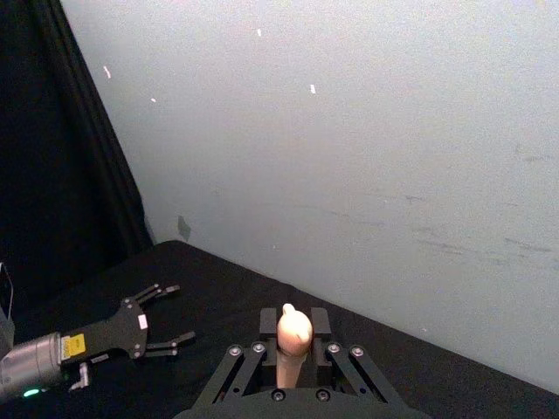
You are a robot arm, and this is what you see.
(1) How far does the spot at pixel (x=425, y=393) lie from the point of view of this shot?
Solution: 0.412 metres
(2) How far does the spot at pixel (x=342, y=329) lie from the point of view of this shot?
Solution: 0.530 metres
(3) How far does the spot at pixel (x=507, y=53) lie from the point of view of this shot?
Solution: 0.301 metres
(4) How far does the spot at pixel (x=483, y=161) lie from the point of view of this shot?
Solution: 0.349 metres
